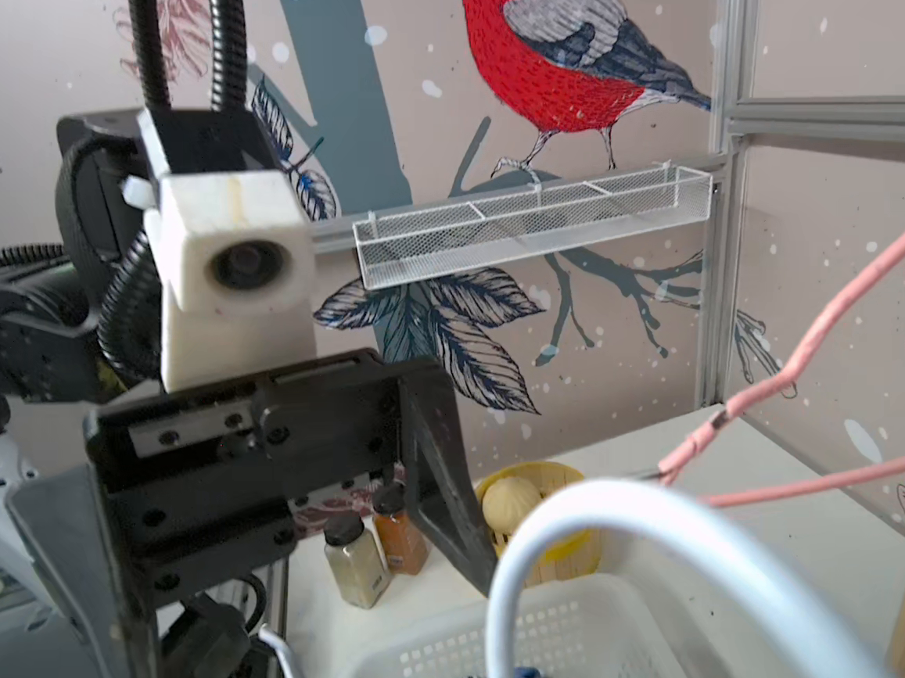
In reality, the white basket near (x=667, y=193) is 3.5 in wide.
